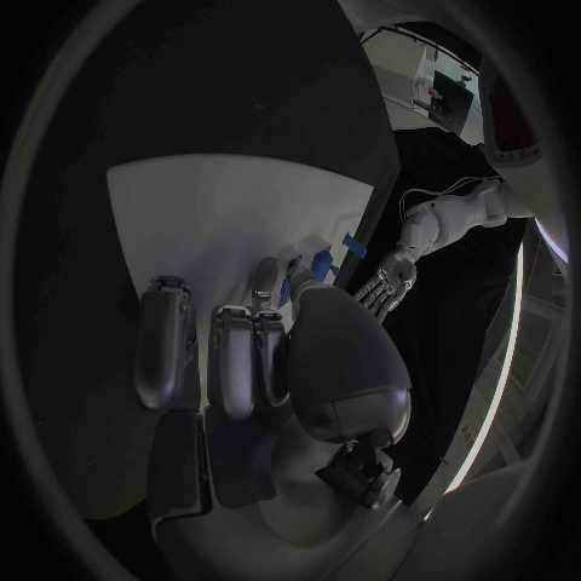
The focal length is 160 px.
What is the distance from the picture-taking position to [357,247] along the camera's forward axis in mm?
247

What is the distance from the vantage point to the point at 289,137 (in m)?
0.09
